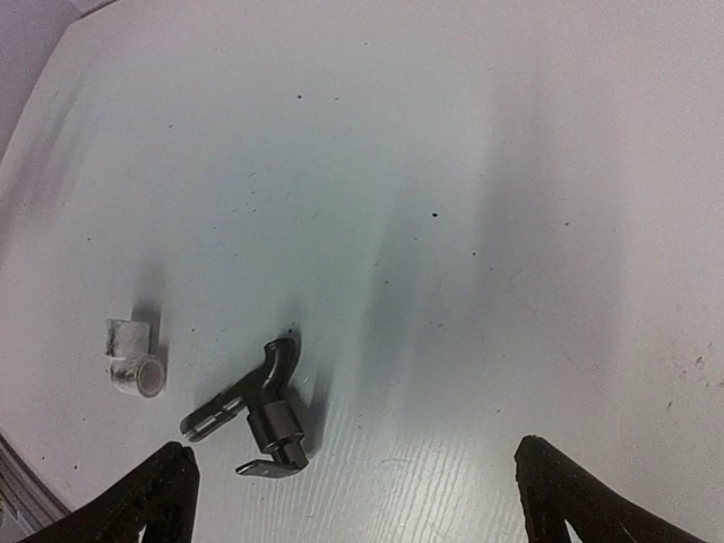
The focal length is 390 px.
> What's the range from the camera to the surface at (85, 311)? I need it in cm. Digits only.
32.0
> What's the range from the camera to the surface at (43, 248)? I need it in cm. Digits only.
37.0
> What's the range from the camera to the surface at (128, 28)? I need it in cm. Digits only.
42.1
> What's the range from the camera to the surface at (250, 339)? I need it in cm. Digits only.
25.8
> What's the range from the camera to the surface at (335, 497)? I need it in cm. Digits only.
22.0
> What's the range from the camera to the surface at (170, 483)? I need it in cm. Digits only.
8.0
